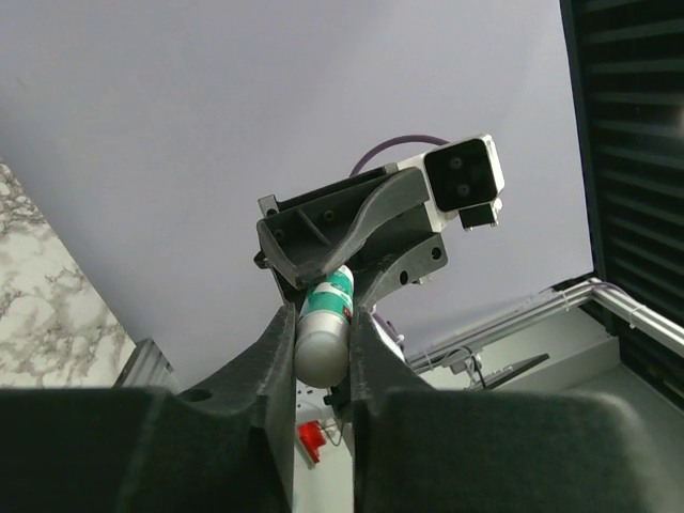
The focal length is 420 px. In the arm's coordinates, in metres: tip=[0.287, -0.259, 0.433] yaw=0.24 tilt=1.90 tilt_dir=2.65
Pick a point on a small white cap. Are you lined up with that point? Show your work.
Small white cap: at (322, 353)
Where the gripper would land, going straight down: (326, 314)
Offset right in the picture ≈ 0.006 m
Offset up in the picture ≈ -0.028 m
Picture right, in the arm's axes = (cos(yaw), sin(yaw)) = (cos(0.24), sin(0.24)) = (0.971, 0.238)
Picture up, in the arm's axes = (-sin(yaw), cos(yaw)) = (-0.238, 0.971)
Move = offset right * picture right + offset up * picture up = 0.006 * (0.971, 0.238) + (-0.028) * (-0.238, 0.971) = (0.012, -0.026) m
Target = tip + move = (0.287, -0.259) + (0.012, -0.026) = (0.299, -0.285) m
Distance to move = sqrt(0.012^2 + (-0.026)^2) = 0.029 m
Lined up (within 0.02 m)? 0.029 >= 0.02, so no
